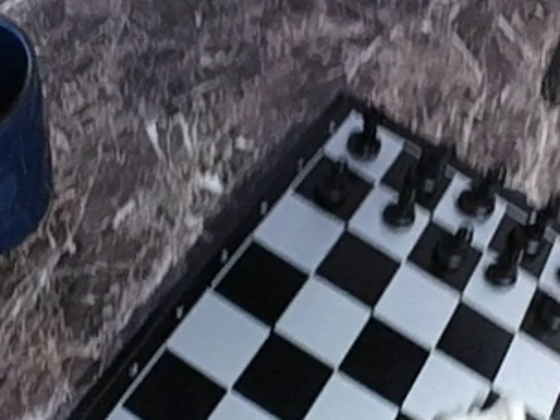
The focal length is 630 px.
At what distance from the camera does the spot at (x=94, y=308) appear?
27.5 cm.
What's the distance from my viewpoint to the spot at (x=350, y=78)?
37.4 cm.
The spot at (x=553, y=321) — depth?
27.6 cm.
